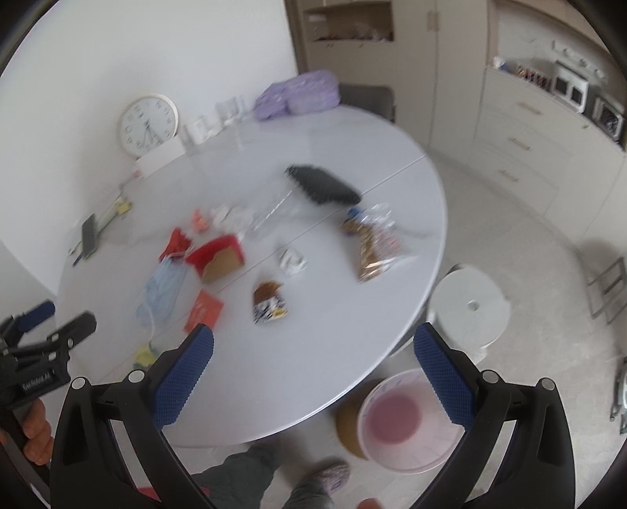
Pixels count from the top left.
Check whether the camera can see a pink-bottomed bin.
yes
